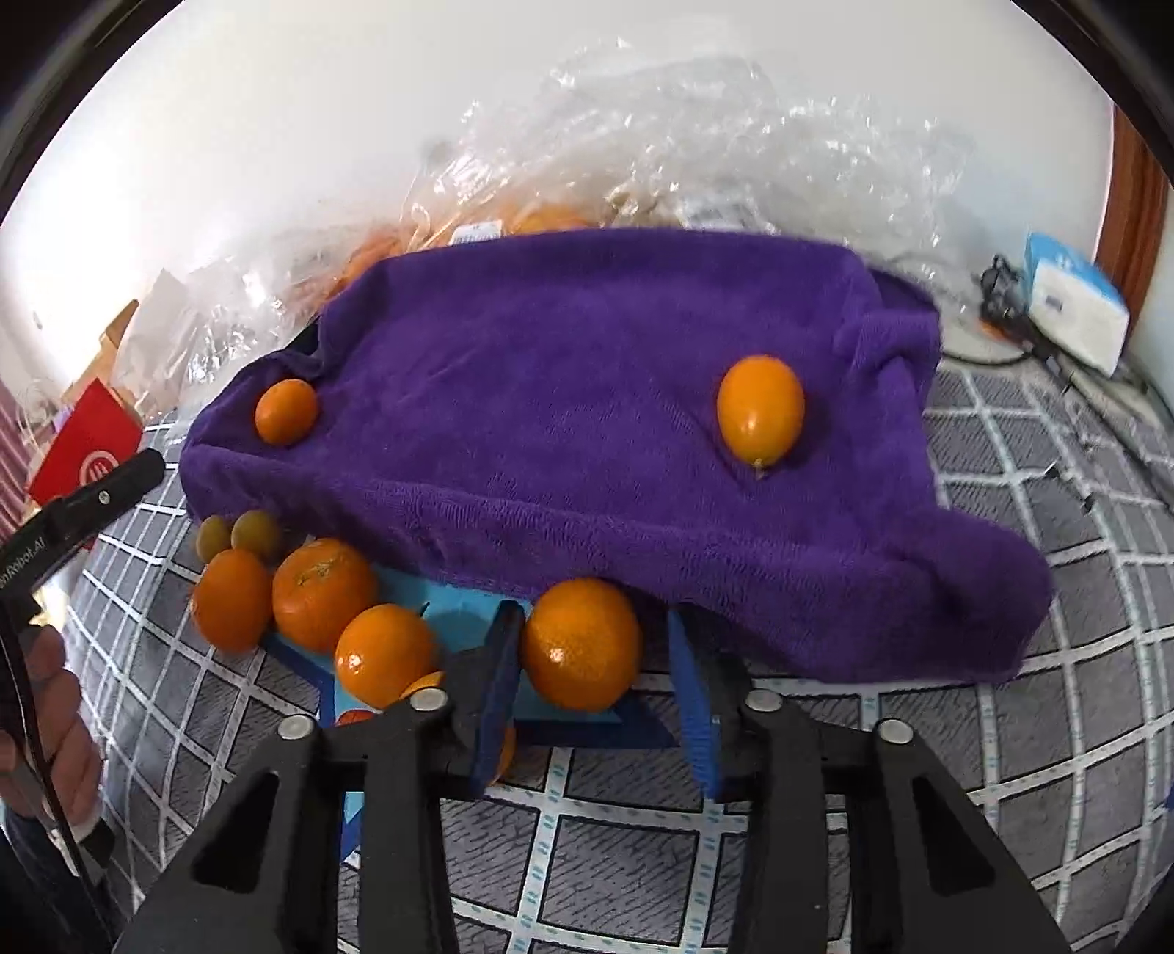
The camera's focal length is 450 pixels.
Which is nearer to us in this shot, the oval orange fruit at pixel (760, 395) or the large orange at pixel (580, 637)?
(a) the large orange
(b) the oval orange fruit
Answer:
(a) the large orange
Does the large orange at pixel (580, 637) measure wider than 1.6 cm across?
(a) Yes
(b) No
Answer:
(a) Yes
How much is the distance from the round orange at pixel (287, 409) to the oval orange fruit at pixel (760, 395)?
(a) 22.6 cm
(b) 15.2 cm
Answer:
(a) 22.6 cm
